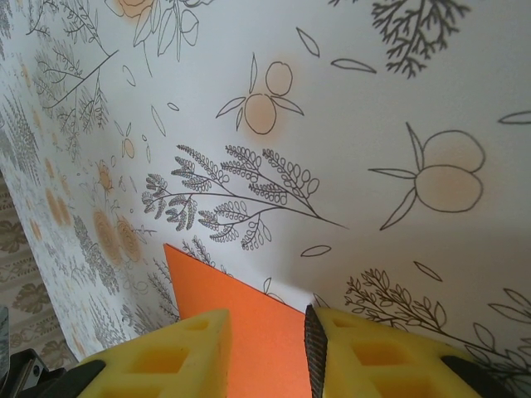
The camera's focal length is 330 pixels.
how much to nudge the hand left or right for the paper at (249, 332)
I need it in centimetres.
left: 0.8 cm
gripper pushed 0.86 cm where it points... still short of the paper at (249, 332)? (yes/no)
yes
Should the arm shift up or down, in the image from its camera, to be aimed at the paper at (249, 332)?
down
